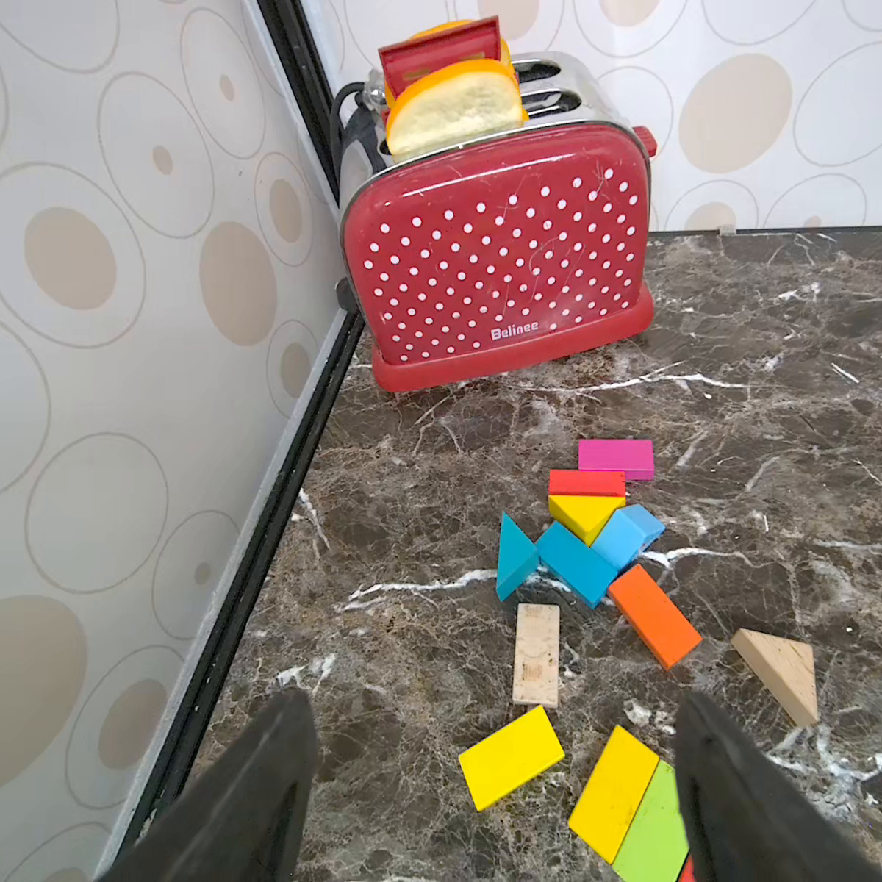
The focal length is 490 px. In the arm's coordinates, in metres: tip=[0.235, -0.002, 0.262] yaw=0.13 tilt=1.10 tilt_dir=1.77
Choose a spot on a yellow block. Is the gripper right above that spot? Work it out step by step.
Yellow block: pixel (520, 751)
Spot straight below the gripper: (542, 788)
Gap right in the image: about -0.012 m
Gap up in the image: about 0.018 m
Image right, in the arm's axes = (cos(yaw), sin(yaw)) = (cos(0.13), sin(0.13)) = (0.992, 0.130)
Image up, in the arm's axes = (-sin(yaw), cos(yaw)) = (-0.130, 0.992)
Move = gap right * image right + gap up * image up = -0.012 * (0.992, 0.130) + 0.018 * (-0.130, 0.992) = (-0.014, 0.016) m
Goal = tip + move = (0.235, -0.002) + (-0.014, 0.016) = (0.221, 0.014) m
Length of the move = sqrt((-0.014)^2 + 0.016^2) = 0.021 m
Lined up (within 0.02 m)? 0.021 >= 0.02, so no
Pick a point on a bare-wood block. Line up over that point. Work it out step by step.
Bare-wood block: pixel (535, 641)
Spot straight below the gripper: (542, 788)
Gap right in the image: about 0.001 m
Gap up in the image: about 0.079 m
Image right, in the arm's axes = (cos(yaw), sin(yaw)) = (cos(0.13), sin(0.13)) = (0.992, 0.130)
Image up, in the arm's axes = (-sin(yaw), cos(yaw)) = (-0.130, 0.992)
Move = gap right * image right + gap up * image up = 0.001 * (0.992, 0.130) + 0.079 * (-0.130, 0.992) = (-0.009, 0.078) m
Goal = tip + move = (0.235, -0.002) + (-0.009, 0.078) = (0.226, 0.076) m
Length of the move = sqrt((-0.009)^2 + 0.078^2) = 0.079 m
Lined up already (within 0.02 m)? 0.079 >= 0.02, so no
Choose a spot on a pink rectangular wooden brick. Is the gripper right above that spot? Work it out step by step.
Pink rectangular wooden brick: pixel (604, 454)
Spot straight below the gripper: (542, 788)
Gap right in the image: about 0.065 m
Gap up in the image: about 0.215 m
Image right, in the arm's axes = (cos(yaw), sin(yaw)) = (cos(0.13), sin(0.13)) = (0.992, 0.130)
Image up, in the arm's axes = (-sin(yaw), cos(yaw)) = (-0.130, 0.992)
Move = gap right * image right + gap up * image up = 0.065 * (0.992, 0.130) + 0.215 * (-0.130, 0.992) = (0.037, 0.222) m
Goal = tip + move = (0.235, -0.002) + (0.037, 0.222) = (0.272, 0.220) m
Length of the move = sqrt(0.037^2 + 0.222^2) = 0.225 m
Lined up (within 0.02 m)? 0.225 >= 0.02, so no
